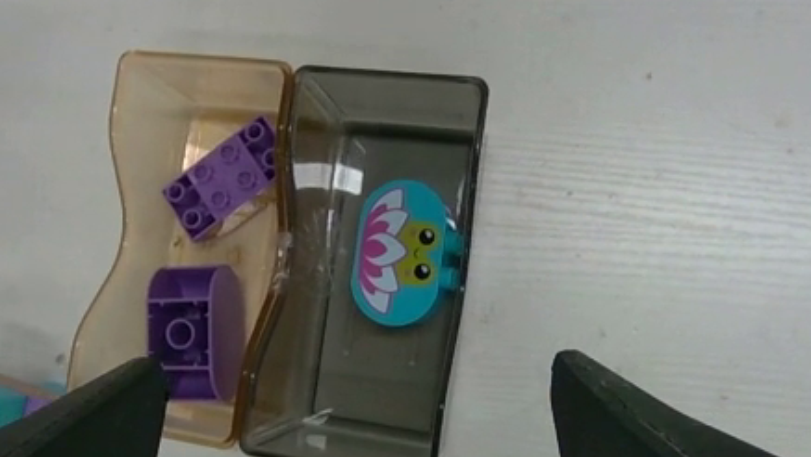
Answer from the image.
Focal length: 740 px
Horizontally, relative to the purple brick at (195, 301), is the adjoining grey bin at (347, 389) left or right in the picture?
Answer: right
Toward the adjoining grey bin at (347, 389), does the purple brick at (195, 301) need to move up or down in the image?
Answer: down
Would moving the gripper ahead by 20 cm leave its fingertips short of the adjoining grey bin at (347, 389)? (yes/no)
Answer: no
